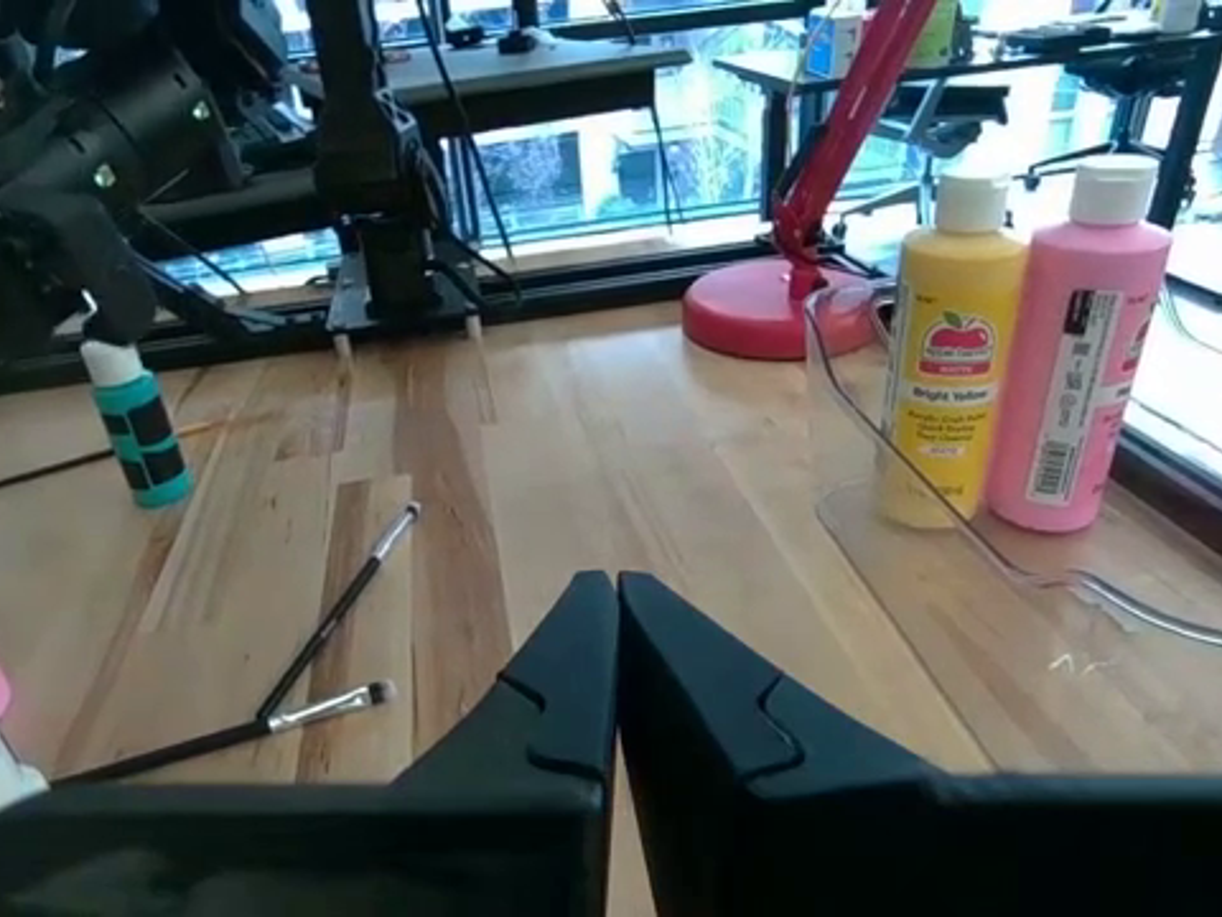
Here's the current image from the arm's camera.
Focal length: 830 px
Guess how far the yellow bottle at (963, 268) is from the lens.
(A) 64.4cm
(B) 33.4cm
B
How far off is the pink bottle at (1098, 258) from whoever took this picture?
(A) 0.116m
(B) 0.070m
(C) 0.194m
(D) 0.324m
D
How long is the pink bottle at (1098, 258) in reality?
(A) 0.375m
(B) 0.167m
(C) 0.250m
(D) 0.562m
B
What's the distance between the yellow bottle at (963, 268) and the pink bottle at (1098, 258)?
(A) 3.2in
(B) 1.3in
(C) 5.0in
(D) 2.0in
D
